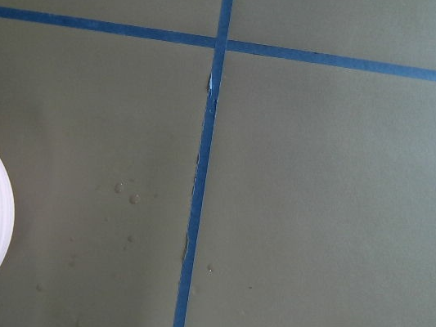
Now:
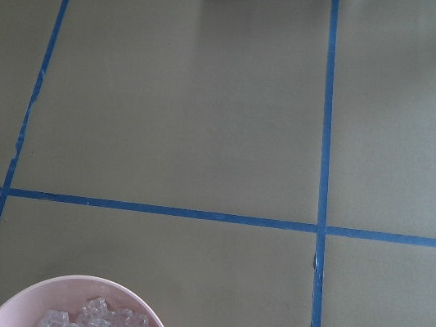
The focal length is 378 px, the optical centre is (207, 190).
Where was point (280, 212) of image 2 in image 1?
[170, 20]
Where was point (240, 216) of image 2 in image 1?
[118, 24]
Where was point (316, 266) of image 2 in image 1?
[210, 89]
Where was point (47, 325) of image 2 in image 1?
out of view
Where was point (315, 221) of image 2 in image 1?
[214, 34]
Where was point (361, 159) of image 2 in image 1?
out of view
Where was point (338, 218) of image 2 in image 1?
[242, 31]
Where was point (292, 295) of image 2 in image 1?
[178, 123]
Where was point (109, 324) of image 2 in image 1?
out of view
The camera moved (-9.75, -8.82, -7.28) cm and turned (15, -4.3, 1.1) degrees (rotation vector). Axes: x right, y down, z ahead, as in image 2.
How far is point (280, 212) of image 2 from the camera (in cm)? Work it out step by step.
In image 1: (170, 20)
Lens distortion: small
Corrected for the turn = (170, 20) rotated by (-15, 4.3, -1.1) degrees = (198, 130)
Disparity in x = 198 - 280 = -82 px
Pixels from centre = 198 - 207 = -9 px
Depth = (focal length * move right - pixels from centre * move ahead) / disparity = (378 * (-9.75) - (-9) * (-7.28)) / (-82) = (-3685.5 - 65.52) / (-82) = -3751.02 / (-82) = 45.7 cm
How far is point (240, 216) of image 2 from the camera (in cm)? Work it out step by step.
In image 1: (118, 24)
Lens distortion: small
Corrected for the turn = (118, 24) rotated by (-15, 4.3, -1.1) degrees = (151, 135)
Disparity in x = 151 - 240 = -89 px
Pixels from centre = 151 - 207 = -56 px
Depth = (focal length * move right - pixels from centre * move ahead) / disparity = (378 * (-9.75) - (-56) * (-7.28)) / (-89) = (-3685.5 - 407.68) / (-89) = -4093.18 / (-89) = 46.0 cm
